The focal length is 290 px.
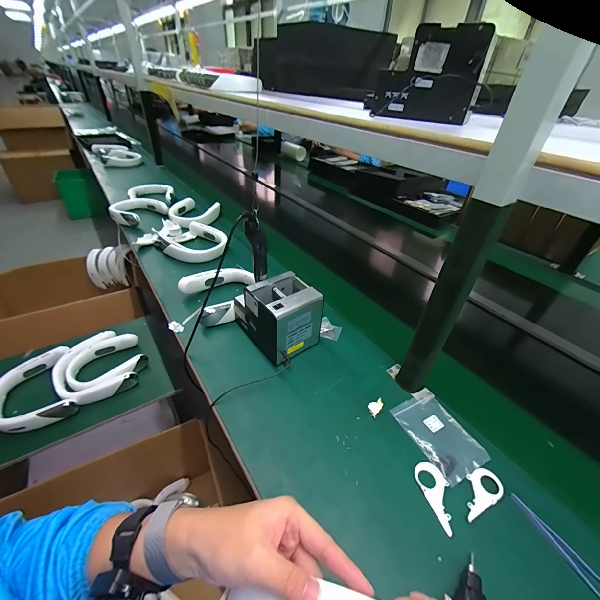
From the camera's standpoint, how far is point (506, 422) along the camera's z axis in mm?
651

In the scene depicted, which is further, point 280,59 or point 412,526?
point 280,59

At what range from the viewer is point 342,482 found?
462 mm

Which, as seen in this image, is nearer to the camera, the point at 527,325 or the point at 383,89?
the point at 383,89

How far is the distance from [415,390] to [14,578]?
0.610 metres

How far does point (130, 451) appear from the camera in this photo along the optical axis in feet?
2.836

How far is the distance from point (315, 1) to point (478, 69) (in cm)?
200.6

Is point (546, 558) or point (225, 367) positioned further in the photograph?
point (225, 367)

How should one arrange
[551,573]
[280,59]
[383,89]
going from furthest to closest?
[280,59]
[383,89]
[551,573]

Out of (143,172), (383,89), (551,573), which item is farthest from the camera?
(143,172)

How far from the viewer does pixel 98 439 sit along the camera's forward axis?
43.50 inches

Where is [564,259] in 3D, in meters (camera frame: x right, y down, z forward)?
(1.007, -0.156, 1.104)

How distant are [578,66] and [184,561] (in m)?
0.590

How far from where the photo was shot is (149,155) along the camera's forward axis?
6.585ft

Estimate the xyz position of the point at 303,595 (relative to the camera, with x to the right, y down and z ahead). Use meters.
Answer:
(0.003, 0.217, 0.213)

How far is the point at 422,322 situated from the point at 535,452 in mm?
394

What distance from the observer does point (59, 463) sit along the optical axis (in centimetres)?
103.2

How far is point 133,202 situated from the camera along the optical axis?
4.113 feet

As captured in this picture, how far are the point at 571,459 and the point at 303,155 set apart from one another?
7.418ft

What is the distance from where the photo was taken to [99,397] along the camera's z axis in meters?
0.823

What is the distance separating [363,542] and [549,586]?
248 mm

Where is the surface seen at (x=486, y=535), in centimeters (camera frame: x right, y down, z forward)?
(27.0, 34.0, 41.9)

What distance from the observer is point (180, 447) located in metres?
0.915
